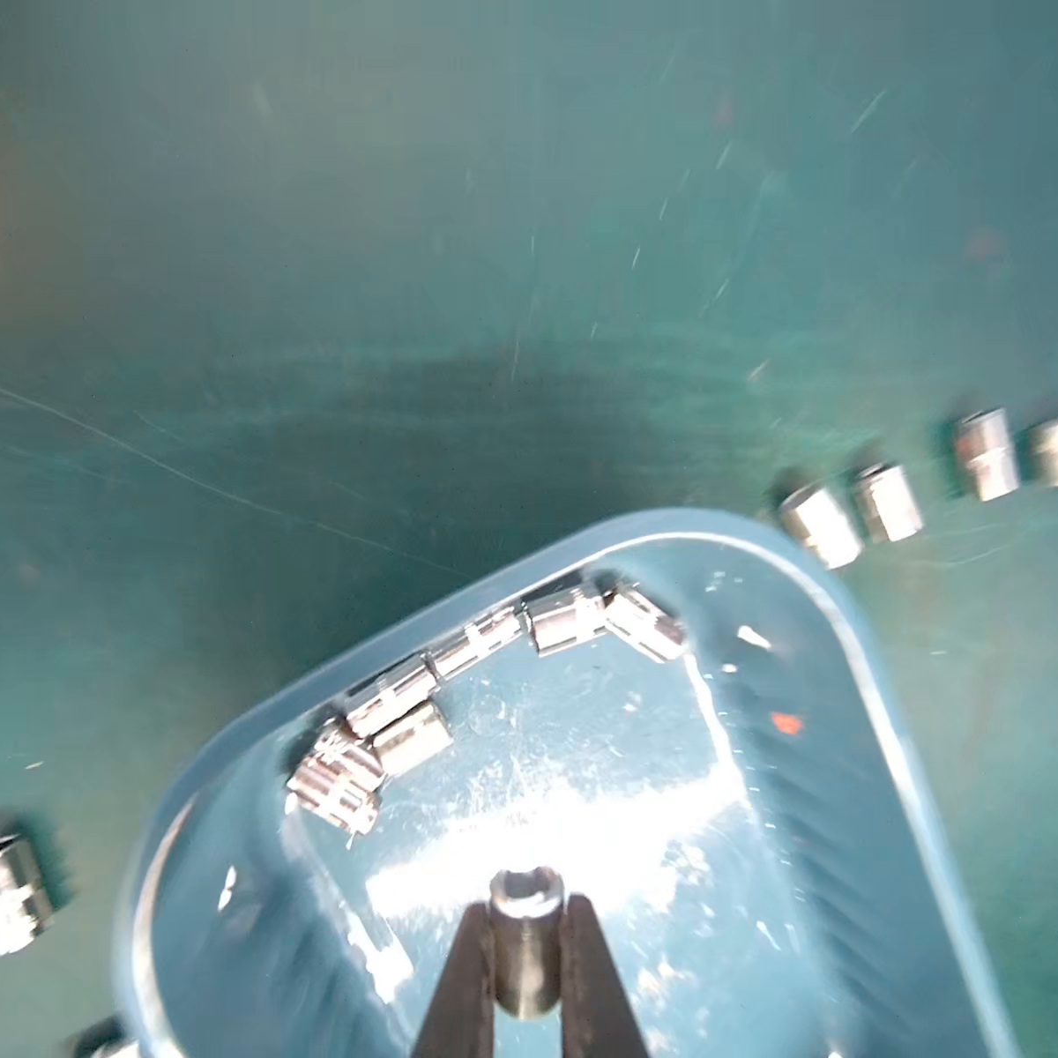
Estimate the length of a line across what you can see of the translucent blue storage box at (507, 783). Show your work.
True size ≈ 15.7 cm
Endpoints: (175, 783), (924, 783)
Size in pixels = 924 - 175 = 749 px
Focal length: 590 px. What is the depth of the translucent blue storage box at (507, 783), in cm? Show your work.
Depth = focal length · true size / size in pixels = 590 · 15.7 / 749 = 12.4 cm
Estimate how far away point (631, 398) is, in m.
0.180
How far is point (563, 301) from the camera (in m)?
0.174
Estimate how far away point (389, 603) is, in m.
0.175
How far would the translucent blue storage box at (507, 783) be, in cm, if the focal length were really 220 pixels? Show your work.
Depth = focal length · true size / size in pixels = 220 · 15.7 / 749 = 4.6 cm
